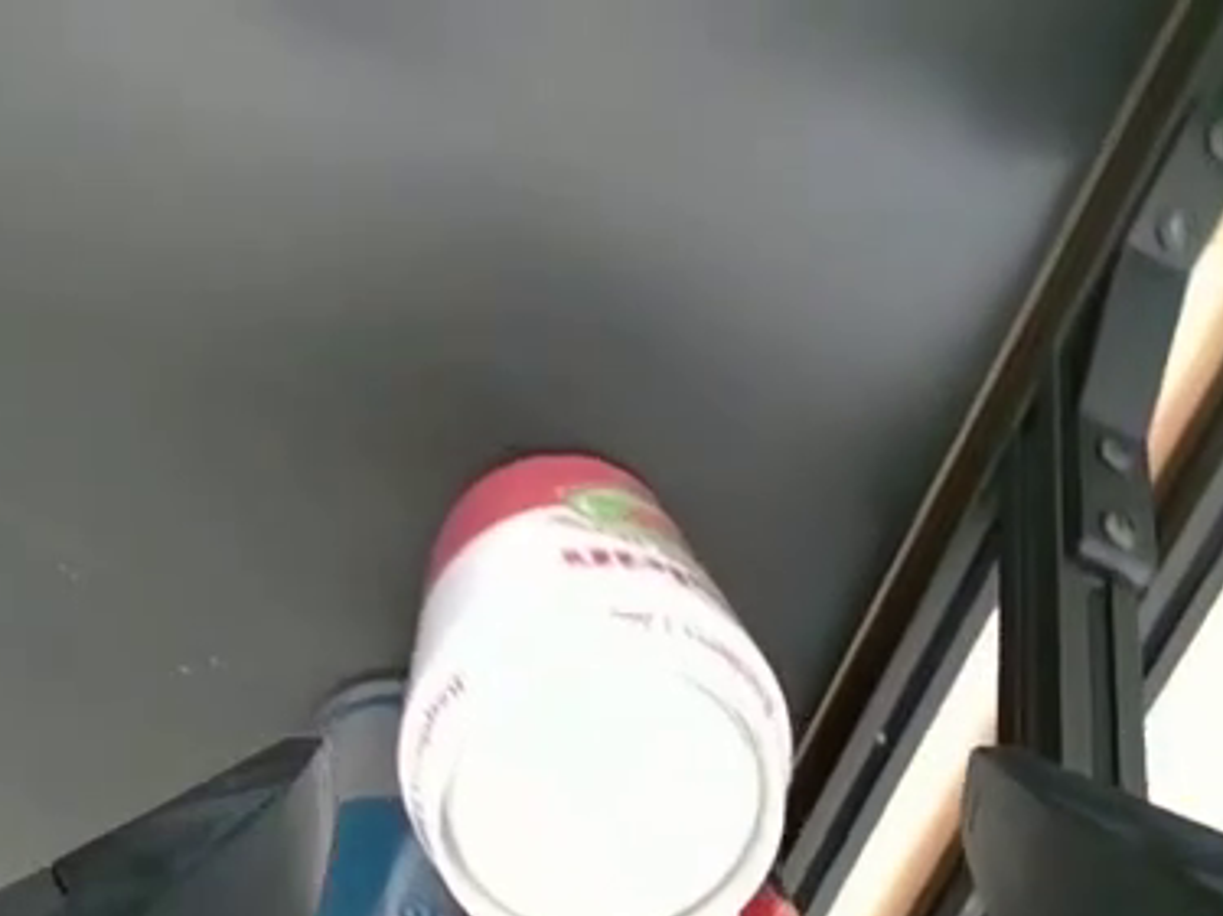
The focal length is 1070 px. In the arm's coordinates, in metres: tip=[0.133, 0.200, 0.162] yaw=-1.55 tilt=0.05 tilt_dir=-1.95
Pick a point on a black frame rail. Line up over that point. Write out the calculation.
Black frame rail: at (1068, 490)
Spot straight below the gripper: (566, 419)
Offset right in the picture ~ 0.111 m
Offset up in the picture ~ -0.008 m
Picture right, in the arm's axes = (cos(yaw), sin(yaw)) = (cos(-1.55), sin(-1.55)) = (0.021, -1.000)
Picture up, in the arm's axes = (-sin(yaw), cos(yaw)) = (1.000, 0.021)
Move = offset right * picture right + offset up * picture up = 0.111 * (0.021, -1.000) + (-0.008) * (1.000, 0.021) = (-0.006, -0.111) m
Target = tip + move = (0.133, 0.200) + (-0.006, -0.111) = (0.127, 0.089) m
Length of the move = sqrt((-0.006)**2 + (-0.111)**2) = 0.111 m
Lined up to begin with (within 0.02 m)? 0.111 >= 0.02, so no
